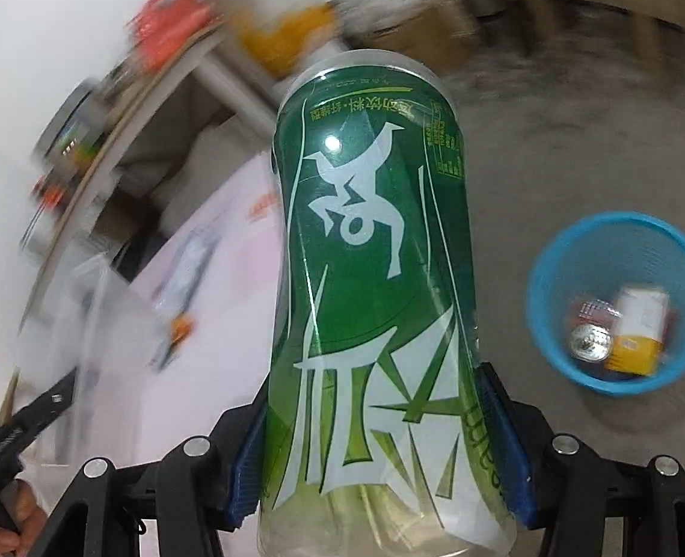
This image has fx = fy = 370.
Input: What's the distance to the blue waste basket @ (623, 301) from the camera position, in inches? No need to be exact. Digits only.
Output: 17
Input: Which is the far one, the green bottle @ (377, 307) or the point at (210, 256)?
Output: point at (210, 256)
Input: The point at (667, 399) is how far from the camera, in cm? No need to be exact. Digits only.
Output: 40
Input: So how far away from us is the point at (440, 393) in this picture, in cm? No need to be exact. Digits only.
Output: 8
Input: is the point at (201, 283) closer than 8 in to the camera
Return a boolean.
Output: false
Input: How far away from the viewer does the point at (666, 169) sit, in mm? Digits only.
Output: 548
